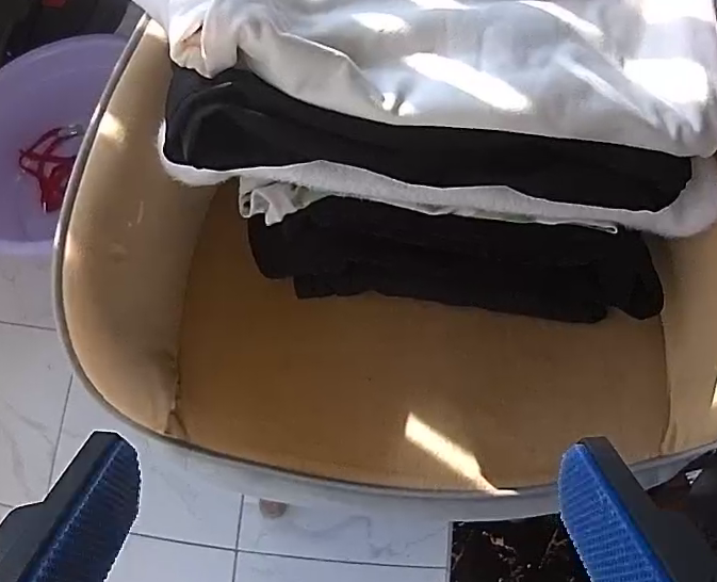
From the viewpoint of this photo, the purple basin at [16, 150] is 40.2 inches away.
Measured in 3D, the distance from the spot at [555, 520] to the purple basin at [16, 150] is 41.8 inches.
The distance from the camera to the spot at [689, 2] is 15.0 inches.
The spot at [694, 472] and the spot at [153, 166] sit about 19.5 inches from each other.
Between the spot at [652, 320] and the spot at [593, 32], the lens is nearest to the spot at [593, 32].
